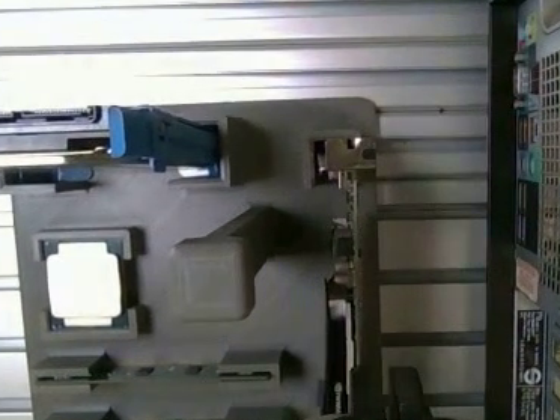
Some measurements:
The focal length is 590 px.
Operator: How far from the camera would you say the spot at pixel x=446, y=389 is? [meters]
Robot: 0.356
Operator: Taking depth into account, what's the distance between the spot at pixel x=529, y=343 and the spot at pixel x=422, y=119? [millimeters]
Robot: 146
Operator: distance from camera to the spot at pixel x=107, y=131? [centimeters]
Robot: 20.4
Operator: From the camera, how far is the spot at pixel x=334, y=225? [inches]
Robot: 12.6
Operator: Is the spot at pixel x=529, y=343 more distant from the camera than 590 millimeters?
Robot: No
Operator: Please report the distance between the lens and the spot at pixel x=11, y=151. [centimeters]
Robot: 20.7
